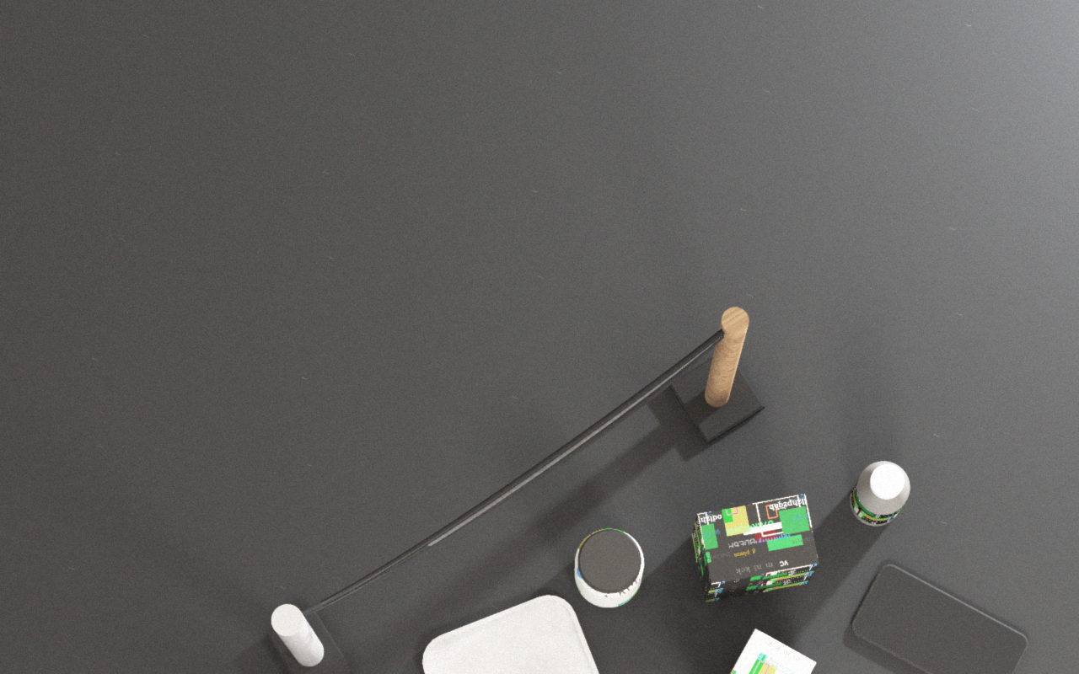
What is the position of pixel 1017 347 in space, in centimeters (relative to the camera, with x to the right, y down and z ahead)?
(45.1, 1.0, 380.7)

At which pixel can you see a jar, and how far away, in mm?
[609,568], 3654 mm

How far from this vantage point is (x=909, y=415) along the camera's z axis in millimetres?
3797

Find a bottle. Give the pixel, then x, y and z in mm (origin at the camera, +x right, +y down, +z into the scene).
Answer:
(879,493), at (307, 141, 3641)

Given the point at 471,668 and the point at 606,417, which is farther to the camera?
the point at 471,668

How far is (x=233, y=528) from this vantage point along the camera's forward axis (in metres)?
3.783

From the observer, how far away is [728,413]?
3.783 metres

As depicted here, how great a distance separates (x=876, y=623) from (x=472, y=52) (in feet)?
2.185

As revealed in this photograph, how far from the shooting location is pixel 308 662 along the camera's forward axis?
145.92 inches

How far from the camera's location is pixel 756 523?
142.37 inches

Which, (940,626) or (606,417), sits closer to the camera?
(606,417)

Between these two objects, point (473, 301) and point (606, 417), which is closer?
point (606, 417)

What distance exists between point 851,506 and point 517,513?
314 mm

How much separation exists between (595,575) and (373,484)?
0.851ft

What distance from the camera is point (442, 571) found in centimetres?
377.5

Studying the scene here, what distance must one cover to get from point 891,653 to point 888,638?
14 mm

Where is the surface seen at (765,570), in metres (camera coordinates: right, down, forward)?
(0.203, 0.209, 3.609)

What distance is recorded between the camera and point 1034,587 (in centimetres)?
376.9

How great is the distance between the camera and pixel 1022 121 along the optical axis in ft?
12.610
